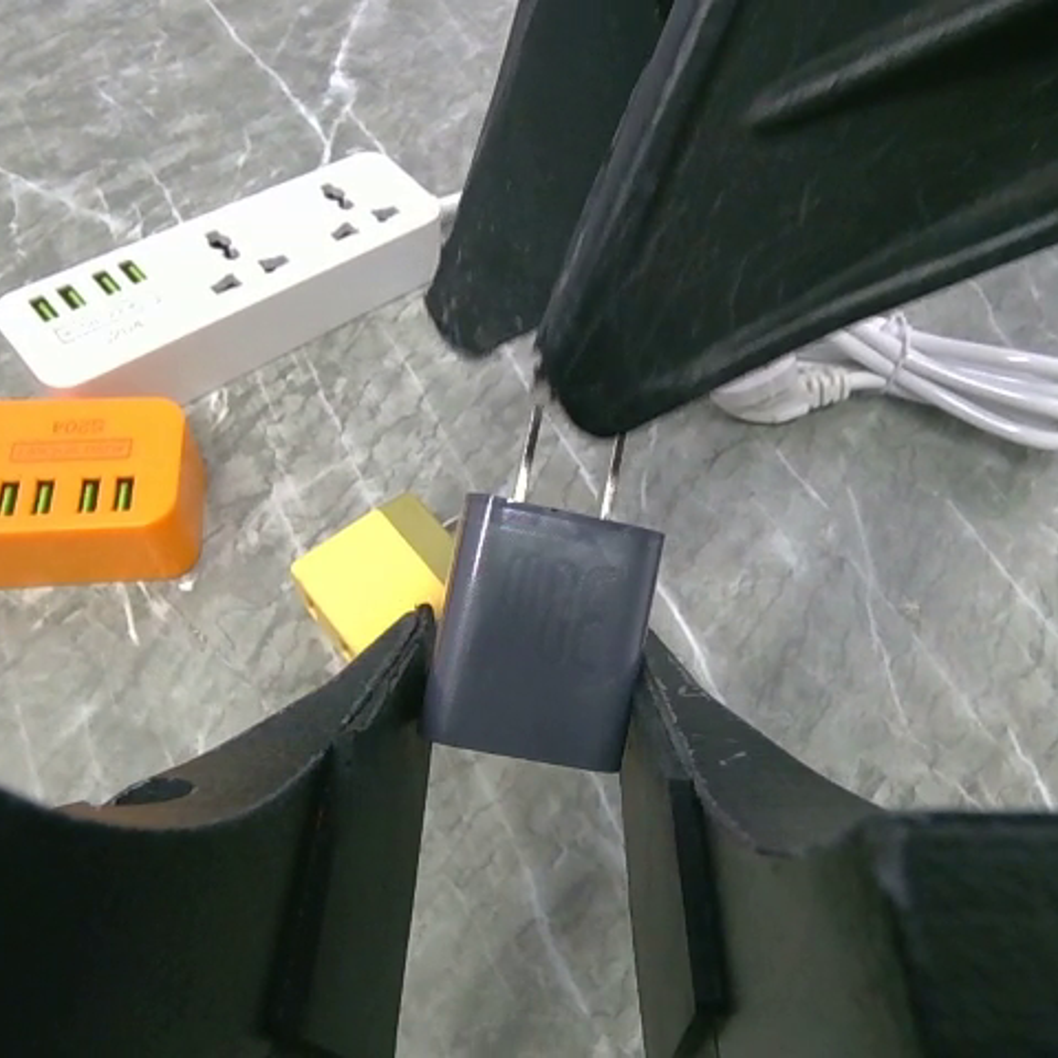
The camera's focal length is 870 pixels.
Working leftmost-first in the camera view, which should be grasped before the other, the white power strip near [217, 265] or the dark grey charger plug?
the white power strip
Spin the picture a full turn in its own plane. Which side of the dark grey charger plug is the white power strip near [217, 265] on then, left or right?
left
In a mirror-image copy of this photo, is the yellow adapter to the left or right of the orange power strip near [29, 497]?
left
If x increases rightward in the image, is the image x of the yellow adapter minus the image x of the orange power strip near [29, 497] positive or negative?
positive
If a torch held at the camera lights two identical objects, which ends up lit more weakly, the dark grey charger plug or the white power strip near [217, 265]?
the white power strip
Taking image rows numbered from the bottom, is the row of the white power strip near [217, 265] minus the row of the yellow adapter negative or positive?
positive
